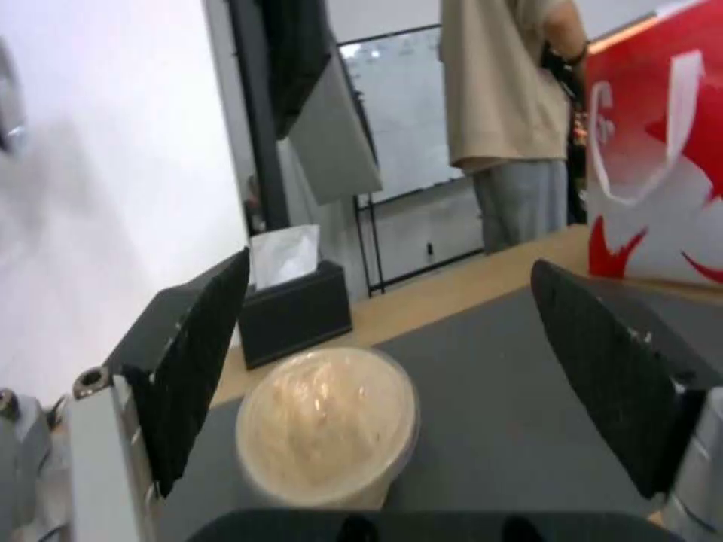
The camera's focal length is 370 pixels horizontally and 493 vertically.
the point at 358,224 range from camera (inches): 120.5
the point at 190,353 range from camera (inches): 3.6
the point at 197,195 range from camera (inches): 29.1
